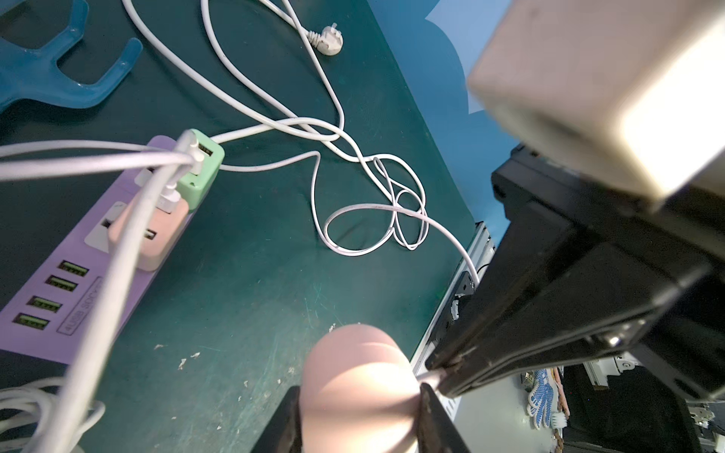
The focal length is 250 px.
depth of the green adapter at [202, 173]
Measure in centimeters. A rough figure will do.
17 centimeters
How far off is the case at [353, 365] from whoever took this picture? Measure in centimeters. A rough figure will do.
8 centimeters
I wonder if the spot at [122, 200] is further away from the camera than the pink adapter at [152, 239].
Yes
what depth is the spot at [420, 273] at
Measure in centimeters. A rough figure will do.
43 centimeters
